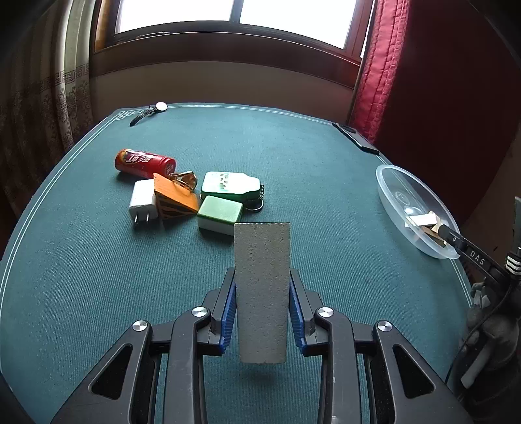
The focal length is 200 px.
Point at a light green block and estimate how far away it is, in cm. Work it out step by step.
Pixel: (218, 214)
Endpoints: (199, 210), (239, 219)
Apparent size = √((239 − 199)² + (219 − 210)²) = 41 px
Actual size ≈ 3.9 cm
Distance from the camera = focal length × actual size / apparent size = 200 × 3.9 / 41 = 19.0 cm
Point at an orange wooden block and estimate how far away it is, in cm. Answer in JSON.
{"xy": [176, 201], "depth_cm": 17.8}
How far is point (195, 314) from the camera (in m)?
0.077
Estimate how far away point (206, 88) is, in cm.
56.7
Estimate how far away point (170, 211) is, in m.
0.184
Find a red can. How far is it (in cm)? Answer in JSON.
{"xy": [142, 164], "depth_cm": 20.8}
